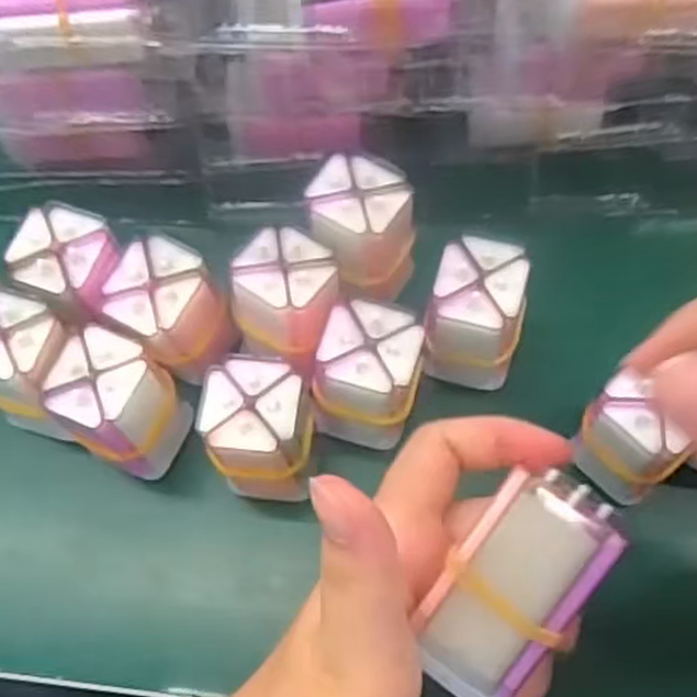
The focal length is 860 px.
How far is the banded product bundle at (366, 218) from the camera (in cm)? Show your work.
Edges: (364, 154), (364, 296)
Actual span ≈ 5.4 cm
Apparent span = 296 − 154 = 142 px
Depth = focal length × actual span / apparent span = 860 × 5.4 / 142 = 32.7 cm
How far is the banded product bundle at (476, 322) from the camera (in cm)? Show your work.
Edges: (495, 240), (460, 387)
Actual span ≈ 5.6 cm
Apparent span = √((495 − 460)² + (387 − 240)²) = 151 px
Depth = focal length × actual span / apparent span = 860 × 5.6 / 151 = 31.9 cm
